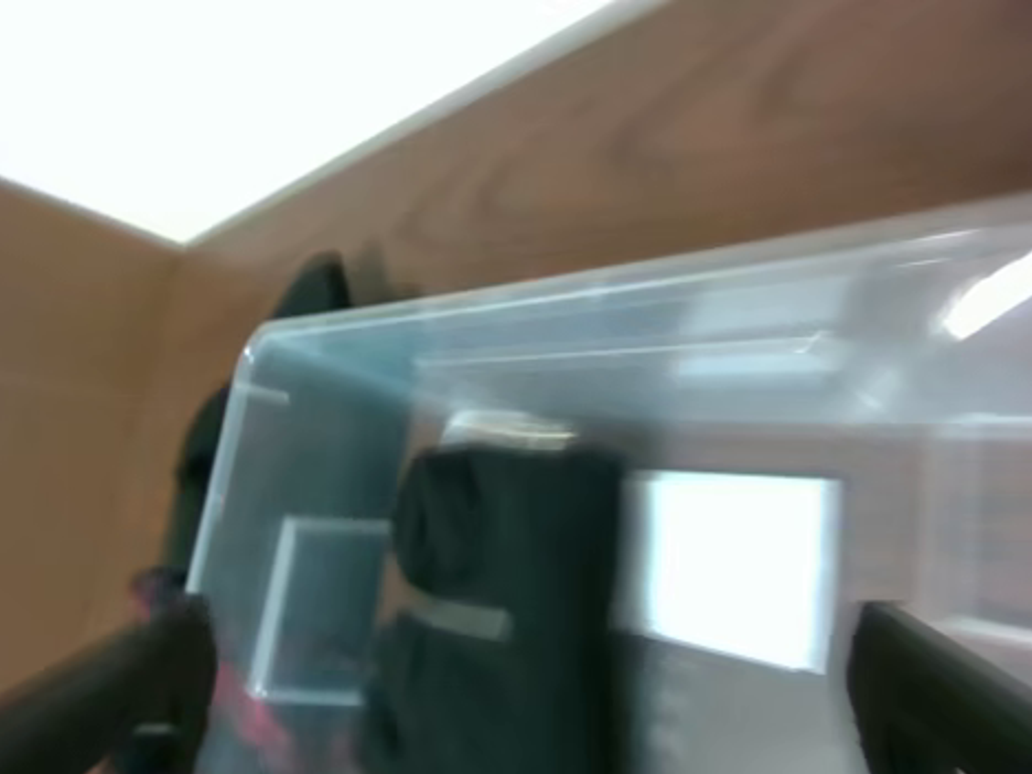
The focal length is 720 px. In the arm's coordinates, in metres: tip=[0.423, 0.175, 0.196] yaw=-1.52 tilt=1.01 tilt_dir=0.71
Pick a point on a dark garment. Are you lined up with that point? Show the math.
Dark garment: at (486, 719)
Going straight down, the gripper lands at: (969, 636)
Error right in the picture ≈ -0.167 m
Error up in the picture ≈ -0.035 m
Picture right, in the arm's axes = (cos(yaw), sin(yaw)) = (cos(-1.52), sin(-1.52)) = (0.051, -0.999)
Picture up, in the arm's axes = (-sin(yaw), cos(yaw)) = (0.999, 0.051)
Move = error right × picture right + error up × picture up = -0.167 × (0.051, -0.999) + (-0.035) × (0.999, 0.051) = (-0.043, 0.165) m
New position = tip + move = (0.423, 0.175) + (-0.043, 0.165) = (0.380, 0.340) m
Distance to move = √((-0.043)² + 0.165²) = 0.171 m
Lined up (within 0.02 m)? 0.171 ≥ 0.02, so no
